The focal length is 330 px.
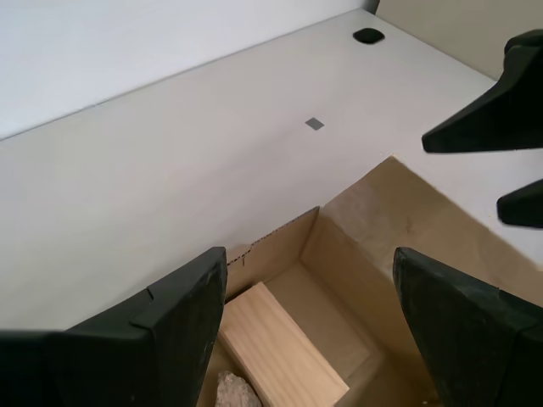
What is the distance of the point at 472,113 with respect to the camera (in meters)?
0.169

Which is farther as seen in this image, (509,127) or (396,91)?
(396,91)

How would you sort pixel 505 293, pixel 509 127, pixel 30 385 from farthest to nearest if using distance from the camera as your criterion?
pixel 509 127, pixel 505 293, pixel 30 385

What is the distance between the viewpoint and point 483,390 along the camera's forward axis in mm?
66

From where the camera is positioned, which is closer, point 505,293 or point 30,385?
point 30,385

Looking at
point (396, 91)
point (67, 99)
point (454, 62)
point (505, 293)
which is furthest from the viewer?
point (454, 62)

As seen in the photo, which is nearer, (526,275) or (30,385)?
(30,385)

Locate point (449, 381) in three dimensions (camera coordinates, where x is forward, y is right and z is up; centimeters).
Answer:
(7.8, 4.0, -4.1)

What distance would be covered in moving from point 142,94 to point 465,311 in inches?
22.08

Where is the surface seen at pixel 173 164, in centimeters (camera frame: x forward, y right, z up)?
(45.3, -14.2, 5.8)

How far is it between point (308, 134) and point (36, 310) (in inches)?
16.22

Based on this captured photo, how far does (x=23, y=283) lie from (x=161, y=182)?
0.593 feet

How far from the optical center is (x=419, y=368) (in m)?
0.310

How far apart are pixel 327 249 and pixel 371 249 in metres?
0.055

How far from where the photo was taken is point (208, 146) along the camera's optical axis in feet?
1.587

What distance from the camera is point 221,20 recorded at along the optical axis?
1.850 feet

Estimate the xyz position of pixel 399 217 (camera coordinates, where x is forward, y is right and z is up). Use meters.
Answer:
(0.293, 0.106, -0.009)

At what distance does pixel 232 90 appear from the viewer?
571mm

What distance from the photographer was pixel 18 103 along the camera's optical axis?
41.6 cm

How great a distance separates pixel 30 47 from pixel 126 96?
0.470ft

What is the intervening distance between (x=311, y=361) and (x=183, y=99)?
0.432 meters

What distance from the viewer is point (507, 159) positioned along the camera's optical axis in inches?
22.47

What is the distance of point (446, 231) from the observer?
0.923 feet
